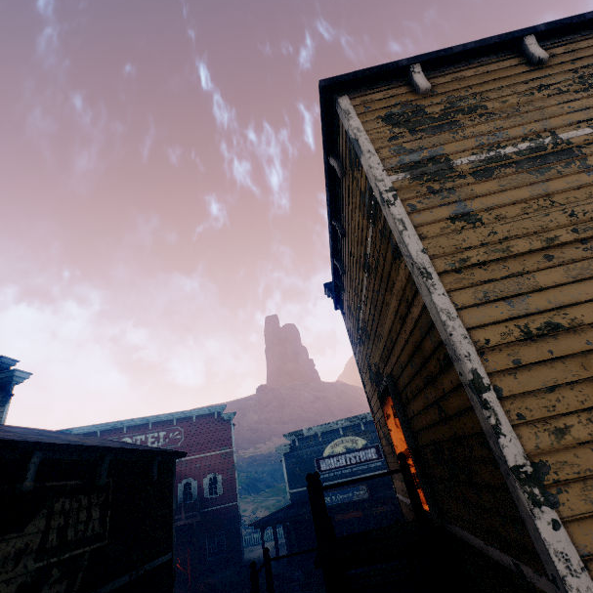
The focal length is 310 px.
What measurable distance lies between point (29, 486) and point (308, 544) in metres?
22.8

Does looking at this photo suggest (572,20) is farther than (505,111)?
Yes

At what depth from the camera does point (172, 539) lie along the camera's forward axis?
7533mm

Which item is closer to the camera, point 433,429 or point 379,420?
point 433,429

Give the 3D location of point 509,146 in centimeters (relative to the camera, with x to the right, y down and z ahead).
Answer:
(272, -192, 395)

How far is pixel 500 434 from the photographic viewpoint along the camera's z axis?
250 centimetres

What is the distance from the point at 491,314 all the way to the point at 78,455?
6.61 meters

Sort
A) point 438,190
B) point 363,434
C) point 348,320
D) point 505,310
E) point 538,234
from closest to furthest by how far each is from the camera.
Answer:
1. point 505,310
2. point 538,234
3. point 438,190
4. point 348,320
5. point 363,434

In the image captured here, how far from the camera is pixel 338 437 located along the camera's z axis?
78.7ft

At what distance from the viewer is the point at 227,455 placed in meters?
27.7

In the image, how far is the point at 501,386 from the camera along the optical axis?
8.80ft

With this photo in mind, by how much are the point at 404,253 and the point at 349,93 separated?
3.07m

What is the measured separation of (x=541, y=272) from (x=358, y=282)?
4.00 meters

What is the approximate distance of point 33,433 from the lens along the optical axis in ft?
18.5

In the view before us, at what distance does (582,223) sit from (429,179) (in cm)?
165

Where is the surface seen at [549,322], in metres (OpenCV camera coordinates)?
(2.33, 0.24, 2.87)

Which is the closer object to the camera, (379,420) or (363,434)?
(379,420)

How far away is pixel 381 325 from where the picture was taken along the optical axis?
18.9 ft

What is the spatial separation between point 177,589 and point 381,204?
28.8m

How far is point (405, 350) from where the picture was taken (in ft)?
14.9

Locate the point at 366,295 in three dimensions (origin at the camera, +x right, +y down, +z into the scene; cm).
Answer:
(143, -3, 634)

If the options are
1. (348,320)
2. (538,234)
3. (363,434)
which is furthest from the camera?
(363,434)

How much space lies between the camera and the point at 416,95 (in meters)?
4.69
